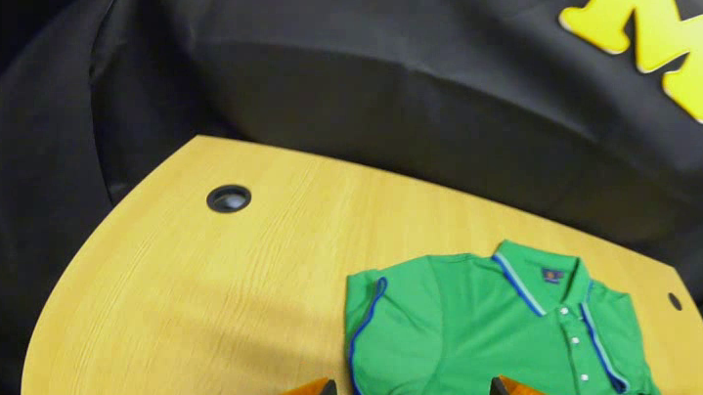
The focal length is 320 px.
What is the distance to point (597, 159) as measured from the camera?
0.38m

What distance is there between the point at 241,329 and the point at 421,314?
0.16m

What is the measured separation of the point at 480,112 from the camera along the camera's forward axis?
0.39 m

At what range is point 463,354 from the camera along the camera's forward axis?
0.748 feet

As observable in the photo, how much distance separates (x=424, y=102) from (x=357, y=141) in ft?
0.38

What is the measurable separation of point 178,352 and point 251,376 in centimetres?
6.6

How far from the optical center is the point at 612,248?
1.411 ft

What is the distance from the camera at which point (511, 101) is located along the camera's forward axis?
0.37 m

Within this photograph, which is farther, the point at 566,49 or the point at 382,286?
the point at 566,49

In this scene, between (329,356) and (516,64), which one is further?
(516,64)

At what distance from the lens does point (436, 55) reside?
1.177 feet

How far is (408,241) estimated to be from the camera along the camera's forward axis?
35.1 centimetres

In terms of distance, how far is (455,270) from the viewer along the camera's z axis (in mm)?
320

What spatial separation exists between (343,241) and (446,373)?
185mm

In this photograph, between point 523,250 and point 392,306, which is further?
point 523,250

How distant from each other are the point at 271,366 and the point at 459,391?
153mm

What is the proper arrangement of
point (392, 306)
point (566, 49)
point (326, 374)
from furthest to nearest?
point (566, 49) → point (392, 306) → point (326, 374)

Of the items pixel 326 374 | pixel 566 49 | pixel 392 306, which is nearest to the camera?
pixel 326 374

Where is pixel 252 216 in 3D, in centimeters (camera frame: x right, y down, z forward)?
(-11.2, 2.0, 34.2)

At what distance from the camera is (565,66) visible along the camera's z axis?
32.0 centimetres

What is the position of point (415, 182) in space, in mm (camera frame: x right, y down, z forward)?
(94, -27, 464)

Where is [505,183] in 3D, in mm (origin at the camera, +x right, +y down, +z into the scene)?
(235, -33, 446)

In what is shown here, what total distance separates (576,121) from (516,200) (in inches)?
7.14
